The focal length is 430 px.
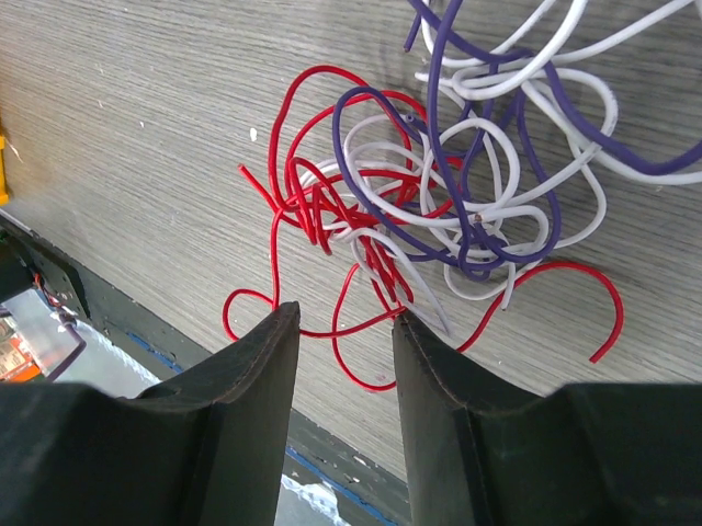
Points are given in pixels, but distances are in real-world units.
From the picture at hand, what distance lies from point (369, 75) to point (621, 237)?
0.287 feet

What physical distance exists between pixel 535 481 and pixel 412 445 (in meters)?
0.060

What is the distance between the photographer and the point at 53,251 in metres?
0.414

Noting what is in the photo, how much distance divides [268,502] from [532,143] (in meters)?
0.113

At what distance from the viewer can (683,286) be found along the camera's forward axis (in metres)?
0.114

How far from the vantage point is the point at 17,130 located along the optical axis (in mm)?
312

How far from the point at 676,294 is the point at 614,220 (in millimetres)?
27

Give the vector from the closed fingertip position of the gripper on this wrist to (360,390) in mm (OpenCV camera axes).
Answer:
(7, 51, 82)

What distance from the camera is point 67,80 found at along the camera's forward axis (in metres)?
0.236

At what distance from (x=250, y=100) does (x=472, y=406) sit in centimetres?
14.6

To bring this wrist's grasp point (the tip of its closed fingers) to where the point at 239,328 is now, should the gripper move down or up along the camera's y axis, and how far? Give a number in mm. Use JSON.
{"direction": "down", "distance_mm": 24}

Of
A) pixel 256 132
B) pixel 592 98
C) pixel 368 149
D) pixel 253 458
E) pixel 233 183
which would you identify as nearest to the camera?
pixel 253 458

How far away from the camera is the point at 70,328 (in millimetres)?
514

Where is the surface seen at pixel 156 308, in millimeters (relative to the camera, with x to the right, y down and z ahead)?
(-155, 36, 338)

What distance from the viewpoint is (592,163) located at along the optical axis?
11.2 cm

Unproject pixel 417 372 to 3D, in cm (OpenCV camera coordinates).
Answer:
(1.4, 2.4, 9.3)

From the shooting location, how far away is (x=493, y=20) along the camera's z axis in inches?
4.22

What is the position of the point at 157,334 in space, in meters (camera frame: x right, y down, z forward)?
(-0.168, 0.062, 0.367)

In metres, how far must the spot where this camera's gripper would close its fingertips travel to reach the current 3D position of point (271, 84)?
0.088

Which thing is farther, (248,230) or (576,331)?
(248,230)

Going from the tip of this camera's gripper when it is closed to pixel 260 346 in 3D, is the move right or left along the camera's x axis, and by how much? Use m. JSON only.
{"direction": "left", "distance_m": 0.019}

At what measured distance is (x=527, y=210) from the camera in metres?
0.100

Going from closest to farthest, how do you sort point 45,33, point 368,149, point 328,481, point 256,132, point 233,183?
point 368,149
point 256,132
point 233,183
point 45,33
point 328,481

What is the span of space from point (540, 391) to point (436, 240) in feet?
0.233

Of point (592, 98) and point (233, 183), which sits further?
point (233, 183)

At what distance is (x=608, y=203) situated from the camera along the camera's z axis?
4.50 inches

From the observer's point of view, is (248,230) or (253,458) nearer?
(253,458)
